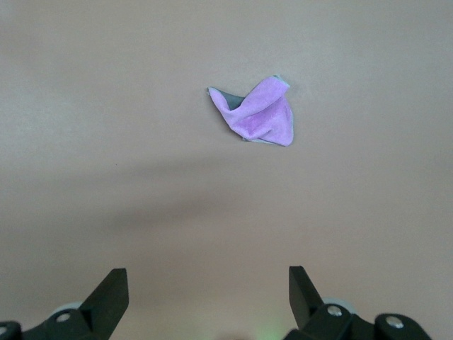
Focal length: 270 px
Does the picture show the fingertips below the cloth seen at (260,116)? yes
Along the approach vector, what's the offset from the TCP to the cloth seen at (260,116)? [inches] 16.3
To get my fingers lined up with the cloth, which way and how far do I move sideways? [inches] right by 3.2
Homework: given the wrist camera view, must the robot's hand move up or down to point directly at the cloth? up
